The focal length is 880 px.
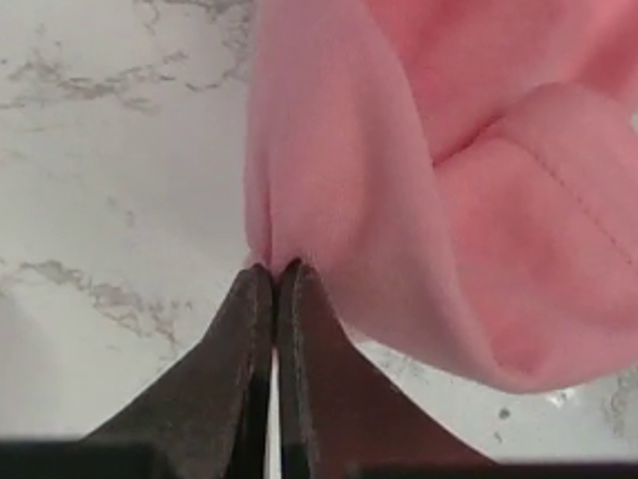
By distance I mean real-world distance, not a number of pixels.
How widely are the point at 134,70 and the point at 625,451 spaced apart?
0.28 meters

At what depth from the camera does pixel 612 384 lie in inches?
15.36

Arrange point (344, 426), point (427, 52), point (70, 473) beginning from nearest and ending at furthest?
point (70, 473) → point (344, 426) → point (427, 52)

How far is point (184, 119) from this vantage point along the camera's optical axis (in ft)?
1.35

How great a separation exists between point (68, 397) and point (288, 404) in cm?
38.3

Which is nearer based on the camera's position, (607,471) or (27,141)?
(607,471)

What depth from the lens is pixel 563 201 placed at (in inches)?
9.80

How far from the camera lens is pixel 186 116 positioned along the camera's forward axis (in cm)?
41.0

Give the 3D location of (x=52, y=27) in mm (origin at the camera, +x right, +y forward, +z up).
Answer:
(-131, 417, 104)

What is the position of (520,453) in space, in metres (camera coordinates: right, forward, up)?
(0.090, 0.403, -0.096)

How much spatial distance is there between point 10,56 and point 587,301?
0.31m

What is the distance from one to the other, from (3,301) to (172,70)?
15.1 centimetres

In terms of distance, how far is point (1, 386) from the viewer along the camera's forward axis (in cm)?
45.5

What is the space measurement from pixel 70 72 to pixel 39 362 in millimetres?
149

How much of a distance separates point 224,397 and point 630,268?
181mm

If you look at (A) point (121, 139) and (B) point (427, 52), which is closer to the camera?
(B) point (427, 52)

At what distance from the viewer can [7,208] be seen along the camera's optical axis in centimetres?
43.8

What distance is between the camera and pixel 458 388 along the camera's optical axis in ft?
1.33

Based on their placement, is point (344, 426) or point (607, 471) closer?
point (607, 471)

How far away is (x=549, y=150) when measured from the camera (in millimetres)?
250

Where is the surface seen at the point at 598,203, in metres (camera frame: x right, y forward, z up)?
(0.078, 0.247, 0.010)

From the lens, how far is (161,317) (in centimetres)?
42.9

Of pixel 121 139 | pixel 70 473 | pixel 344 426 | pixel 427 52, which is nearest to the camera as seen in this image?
pixel 70 473
